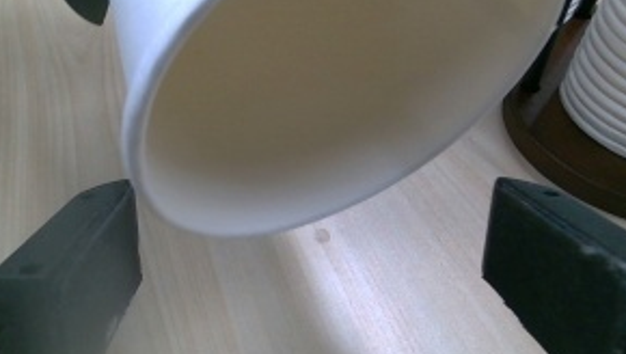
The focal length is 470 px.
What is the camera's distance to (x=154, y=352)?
15.0cm

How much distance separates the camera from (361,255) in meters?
0.175

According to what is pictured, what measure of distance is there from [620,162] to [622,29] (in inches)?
1.96

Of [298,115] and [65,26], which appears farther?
[65,26]

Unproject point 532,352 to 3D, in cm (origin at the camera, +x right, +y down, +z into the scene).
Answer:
(6.7, 5.4, 15.1)

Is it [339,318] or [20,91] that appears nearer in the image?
[339,318]

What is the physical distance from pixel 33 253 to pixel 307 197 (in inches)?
2.37

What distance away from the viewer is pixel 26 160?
0.208 m

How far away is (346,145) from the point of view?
0.112 metres

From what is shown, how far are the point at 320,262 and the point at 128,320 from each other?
7.1 cm

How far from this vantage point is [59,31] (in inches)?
11.17

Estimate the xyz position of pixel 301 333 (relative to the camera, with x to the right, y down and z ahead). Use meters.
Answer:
(-0.004, 0.052, 0.155)

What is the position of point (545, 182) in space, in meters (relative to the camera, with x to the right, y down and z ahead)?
(0.093, 0.002, 0.197)

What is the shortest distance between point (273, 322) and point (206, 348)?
23 millimetres

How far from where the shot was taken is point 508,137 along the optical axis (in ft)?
0.705

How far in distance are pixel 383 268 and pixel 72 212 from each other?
0.394ft

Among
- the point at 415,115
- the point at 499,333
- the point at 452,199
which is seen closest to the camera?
the point at 415,115

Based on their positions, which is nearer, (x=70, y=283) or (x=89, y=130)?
(x=70, y=283)

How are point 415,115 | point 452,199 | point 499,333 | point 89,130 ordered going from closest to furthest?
point 415,115 → point 499,333 → point 452,199 → point 89,130

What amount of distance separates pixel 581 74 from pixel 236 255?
15.5cm

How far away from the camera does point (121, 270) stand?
0.077 m

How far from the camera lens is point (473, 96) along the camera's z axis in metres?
0.101

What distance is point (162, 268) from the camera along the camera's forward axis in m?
0.170
